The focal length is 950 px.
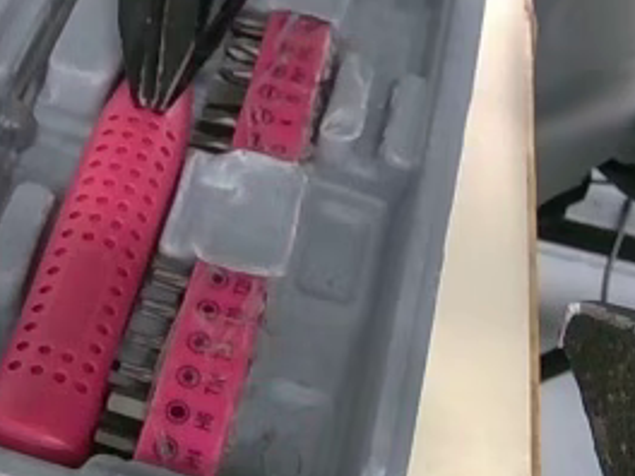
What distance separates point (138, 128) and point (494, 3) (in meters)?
0.128

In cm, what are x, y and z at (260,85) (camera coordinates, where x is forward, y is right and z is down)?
(23.0, -1.4, -3.7)

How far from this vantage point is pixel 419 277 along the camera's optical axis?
211 millimetres

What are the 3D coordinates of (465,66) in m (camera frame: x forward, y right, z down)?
(0.248, 0.036, -0.044)

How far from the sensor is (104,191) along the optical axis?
0.197 m

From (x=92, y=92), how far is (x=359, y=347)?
0.086 metres

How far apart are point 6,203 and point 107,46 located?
4.9 cm

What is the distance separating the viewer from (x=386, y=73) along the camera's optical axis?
249 mm

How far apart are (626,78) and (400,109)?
186 millimetres

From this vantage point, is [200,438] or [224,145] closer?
[200,438]

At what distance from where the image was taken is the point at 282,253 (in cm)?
20.3

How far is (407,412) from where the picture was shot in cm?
19.2

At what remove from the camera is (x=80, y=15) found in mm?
228

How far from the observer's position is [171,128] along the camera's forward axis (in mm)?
212

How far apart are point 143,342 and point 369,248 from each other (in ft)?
0.190

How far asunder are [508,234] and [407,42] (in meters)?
0.057

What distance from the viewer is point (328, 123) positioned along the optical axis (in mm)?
230

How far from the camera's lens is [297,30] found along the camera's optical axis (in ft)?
0.792

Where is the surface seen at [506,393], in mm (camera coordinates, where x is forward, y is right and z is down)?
(219, 41, 34)
